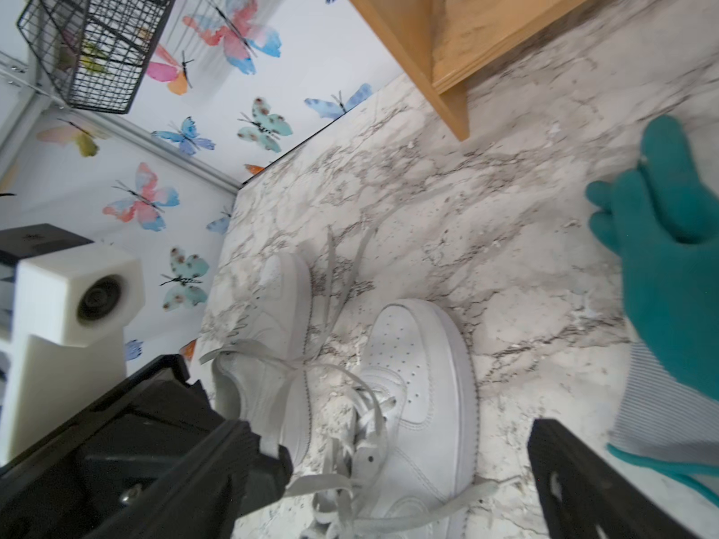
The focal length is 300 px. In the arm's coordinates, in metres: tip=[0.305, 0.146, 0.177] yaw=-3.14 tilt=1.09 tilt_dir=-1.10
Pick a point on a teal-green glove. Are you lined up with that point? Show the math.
Teal-green glove: pixel (705, 309)
Where the gripper would land if lowered straight down: (544, 432)
Gap right in the picture ≈ 0.100 m
Gap up in the picture ≈ 0.057 m
Picture right, in the arm's axes = (cos(yaw), sin(yaw)) = (cos(-3.14), sin(-3.14)) = (-1.000, -0.002)
Picture up, in the arm's axes = (-sin(yaw), cos(yaw)) = (0.002, -1.000)
Move = gap right × picture right + gap up × picture up = 0.100 × (-1.000, -0.002) + 0.057 × (0.002, -1.000) = (-0.100, -0.057) m
Target = tip + move = (0.305, 0.146) + (-0.100, -0.057) = (0.205, 0.089) m
Distance to move = √((-0.100)² + (-0.057)²) = 0.115 m
Lined up (within 0.02 m)? 0.115 ≥ 0.02, so no
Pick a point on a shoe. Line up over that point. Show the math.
Shoe: pixel (402, 463)
Where the gripper would land if lowered straight down: (544, 432)
Gap right in the picture ≈ -0.079 m
Gap up in the picture ≈ -0.019 m
Picture right, in the arm's axes = (cos(yaw), sin(yaw)) = (cos(-3.14), sin(-3.14)) = (-1.000, -0.002)
Picture up, in the arm's axes = (-sin(yaw), cos(yaw)) = (0.002, -1.000)
Move = gap right × picture right + gap up × picture up = -0.079 × (-1.000, -0.002) + (-0.019) × (0.002, -1.000) = (0.079, 0.019) m
Target = tip + move = (0.305, 0.146) + (0.079, 0.019) = (0.384, 0.165) m
Distance to move = √(0.079² + 0.019²) = 0.081 m
Lined up already (within 0.02 m)? 0.081 ≥ 0.02, so no
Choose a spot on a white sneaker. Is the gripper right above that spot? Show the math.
White sneaker: pixel (274, 320)
Where the gripper would land if lowered straight down: (544, 432)
Gap right in the picture ≈ -0.284 m
Gap up in the picture ≈ 0.114 m
Picture right, in the arm's axes = (cos(yaw), sin(yaw)) = (cos(-3.14), sin(-3.14)) = (-1.000, -0.002)
Picture up, in the arm's axes = (-sin(yaw), cos(yaw)) = (0.002, -1.000)
Move = gap right × picture right + gap up × picture up = -0.284 × (-1.000, -0.002) + 0.114 × (0.002, -1.000) = (0.284, -0.113) m
Target = tip + move = (0.305, 0.146) + (0.284, -0.113) = (0.589, 0.033) m
Distance to move = √(0.284² + (-0.113)²) = 0.306 m
Lined up (within 0.02 m)? 0.306 ≥ 0.02, so no
